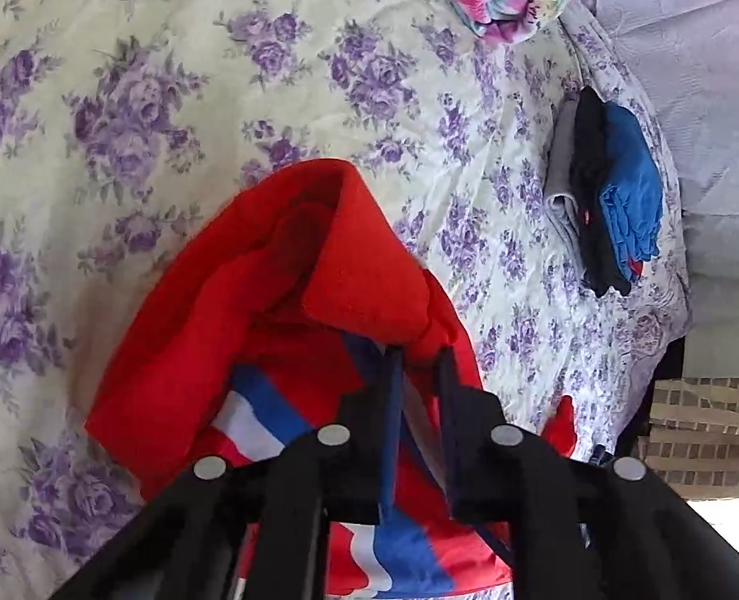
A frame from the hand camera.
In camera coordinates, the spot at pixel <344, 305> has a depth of 12 cm.
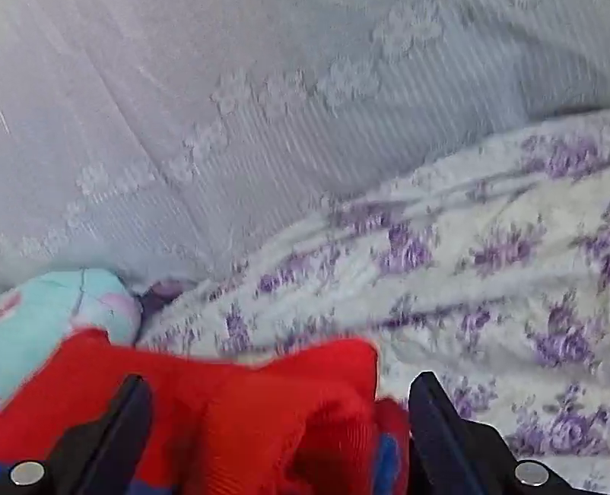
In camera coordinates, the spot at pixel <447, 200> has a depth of 30 cm.
